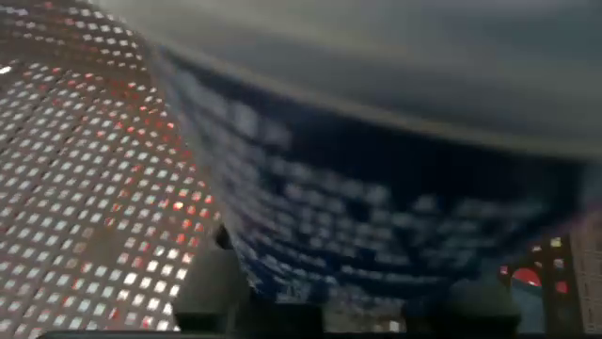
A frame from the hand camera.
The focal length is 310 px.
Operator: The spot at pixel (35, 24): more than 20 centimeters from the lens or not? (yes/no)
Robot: yes
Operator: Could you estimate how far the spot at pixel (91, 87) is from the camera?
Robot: 26.6 centimeters
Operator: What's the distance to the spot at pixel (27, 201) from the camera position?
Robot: 23.1 centimeters
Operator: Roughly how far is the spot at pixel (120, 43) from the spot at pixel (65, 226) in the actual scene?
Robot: 15.6 centimeters
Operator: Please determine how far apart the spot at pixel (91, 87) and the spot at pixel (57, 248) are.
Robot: 13.8 centimeters
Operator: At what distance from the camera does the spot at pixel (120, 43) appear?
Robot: 26.1 centimeters
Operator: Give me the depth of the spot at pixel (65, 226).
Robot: 22.2 centimeters
